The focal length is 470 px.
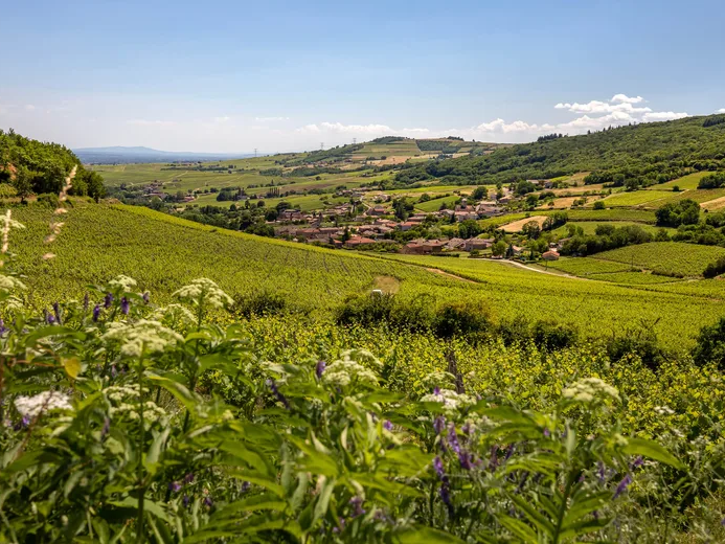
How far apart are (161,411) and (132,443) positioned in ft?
1.03

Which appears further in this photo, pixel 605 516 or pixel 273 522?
pixel 605 516

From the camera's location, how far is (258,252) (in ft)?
200

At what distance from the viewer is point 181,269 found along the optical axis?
44.3 metres

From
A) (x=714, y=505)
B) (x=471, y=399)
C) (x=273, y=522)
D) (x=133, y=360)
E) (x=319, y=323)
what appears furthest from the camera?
(x=319, y=323)

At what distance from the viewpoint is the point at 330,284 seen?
1904 inches

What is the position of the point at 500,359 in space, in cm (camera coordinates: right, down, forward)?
(482, 305, 1615)

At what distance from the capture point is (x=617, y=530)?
85.6 inches

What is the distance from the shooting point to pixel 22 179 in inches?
2021

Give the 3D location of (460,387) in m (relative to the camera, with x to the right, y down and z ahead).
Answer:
(1.85, 2.18, 8.72)

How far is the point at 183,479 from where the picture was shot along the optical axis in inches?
83.6

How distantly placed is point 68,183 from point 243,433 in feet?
5.31

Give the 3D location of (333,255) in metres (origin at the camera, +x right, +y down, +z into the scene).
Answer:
(-4.33, -2.39, 69.07)

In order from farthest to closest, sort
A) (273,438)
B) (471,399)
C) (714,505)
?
(714,505) > (471,399) > (273,438)

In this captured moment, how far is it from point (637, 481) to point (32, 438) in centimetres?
334

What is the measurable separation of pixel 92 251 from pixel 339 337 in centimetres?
3797

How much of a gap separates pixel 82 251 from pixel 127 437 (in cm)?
5060

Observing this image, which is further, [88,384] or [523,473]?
[523,473]

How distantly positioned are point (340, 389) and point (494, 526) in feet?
2.93

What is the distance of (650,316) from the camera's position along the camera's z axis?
35982mm

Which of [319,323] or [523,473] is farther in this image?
[319,323]

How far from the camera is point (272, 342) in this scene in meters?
12.7

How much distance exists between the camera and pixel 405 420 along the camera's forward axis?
2.12 m
